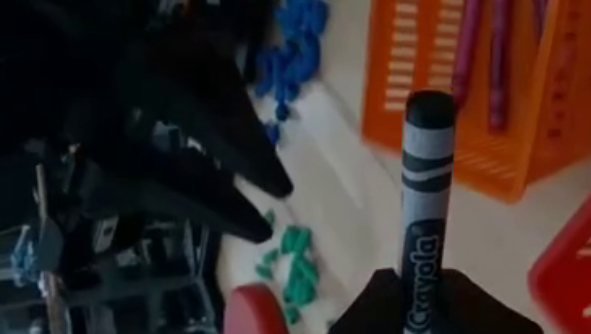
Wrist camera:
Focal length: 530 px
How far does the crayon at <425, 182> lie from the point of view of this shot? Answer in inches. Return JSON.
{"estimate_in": 3}
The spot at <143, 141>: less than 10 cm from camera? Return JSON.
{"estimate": false}
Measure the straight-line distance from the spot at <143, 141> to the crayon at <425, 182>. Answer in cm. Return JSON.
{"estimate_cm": 20}
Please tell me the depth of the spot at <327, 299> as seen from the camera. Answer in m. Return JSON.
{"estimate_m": 0.44}
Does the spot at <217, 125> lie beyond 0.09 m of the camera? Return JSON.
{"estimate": true}
